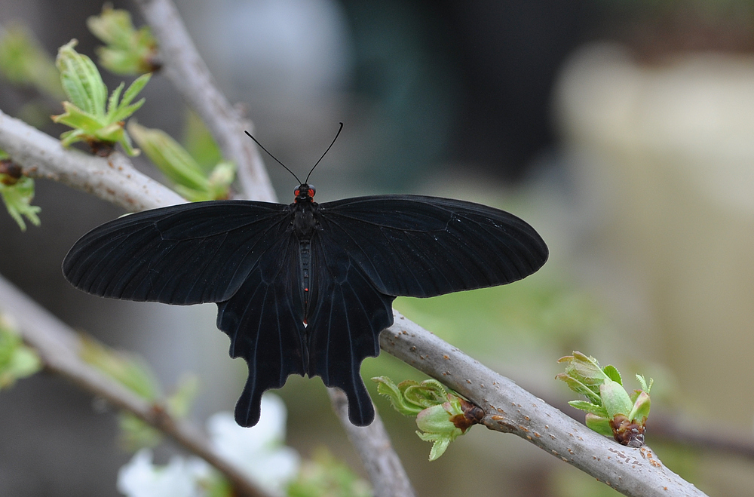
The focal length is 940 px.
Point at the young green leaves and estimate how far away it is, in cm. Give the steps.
Location: (93, 103)
Endpoints: (62, 47), (130, 154)
Size in the image = sqrt((130 - 62)**2 + (154 - 47)**2) = 127 px
True size ~ 2.5 cm
Depth = focal length * true size / size in the image = 940 * 2.5 / 127 = 18.5 cm
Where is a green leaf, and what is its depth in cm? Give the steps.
Location: (182, 165)
Endpoints: (128, 128), (227, 196)
Size in the image = sqrt((227 - 128)**2 + (196 - 128)**2) = 120 px
True size ~ 2.6 cm
Depth = focal length * true size / size in the image = 940 * 2.6 / 120 = 20.4 cm
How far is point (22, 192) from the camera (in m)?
0.186
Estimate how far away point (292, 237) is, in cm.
19.0
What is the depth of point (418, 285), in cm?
17.4
